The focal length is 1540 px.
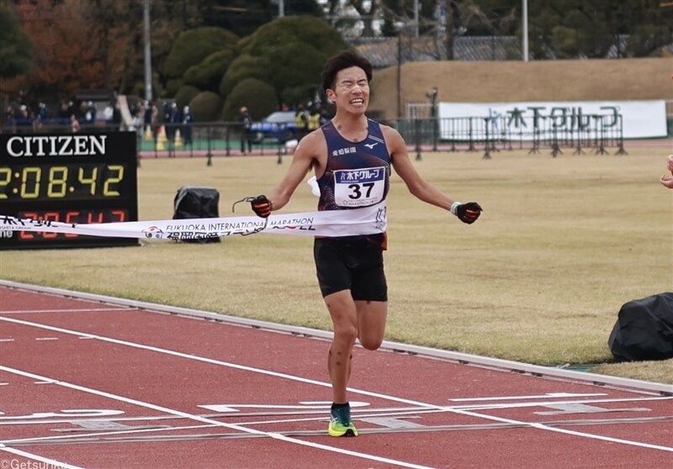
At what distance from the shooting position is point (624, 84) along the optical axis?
7838cm

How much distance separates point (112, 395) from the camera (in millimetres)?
10828

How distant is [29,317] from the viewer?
51.3 feet

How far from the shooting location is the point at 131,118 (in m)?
74.7

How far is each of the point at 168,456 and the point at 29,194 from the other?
15.2 metres

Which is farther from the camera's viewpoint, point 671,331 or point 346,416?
point 671,331

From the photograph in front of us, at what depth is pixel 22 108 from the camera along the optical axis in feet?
234

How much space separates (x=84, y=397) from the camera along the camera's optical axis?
10.8 metres

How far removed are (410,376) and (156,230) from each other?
255 cm

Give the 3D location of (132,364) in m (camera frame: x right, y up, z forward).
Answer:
(-1.65, -1.05, 12.43)

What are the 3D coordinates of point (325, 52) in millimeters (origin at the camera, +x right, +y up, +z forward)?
(-525, 9085, 76750)

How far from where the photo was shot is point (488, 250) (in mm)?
22328

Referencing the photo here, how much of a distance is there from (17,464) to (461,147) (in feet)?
174

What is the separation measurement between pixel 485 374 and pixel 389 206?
20.6 meters

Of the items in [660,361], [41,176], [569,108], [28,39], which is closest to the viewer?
[660,361]

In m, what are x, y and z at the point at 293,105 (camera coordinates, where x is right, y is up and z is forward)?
(-2.15, 6.42, 76.50)

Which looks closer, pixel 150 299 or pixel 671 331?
pixel 671 331

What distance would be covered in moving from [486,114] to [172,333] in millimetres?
50521

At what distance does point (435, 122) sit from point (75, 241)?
39.0 m

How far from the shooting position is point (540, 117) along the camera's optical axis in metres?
60.2

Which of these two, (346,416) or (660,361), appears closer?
(346,416)

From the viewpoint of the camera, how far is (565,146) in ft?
194

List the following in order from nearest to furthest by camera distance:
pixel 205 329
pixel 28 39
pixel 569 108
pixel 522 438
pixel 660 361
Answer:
pixel 522 438, pixel 660 361, pixel 205 329, pixel 569 108, pixel 28 39
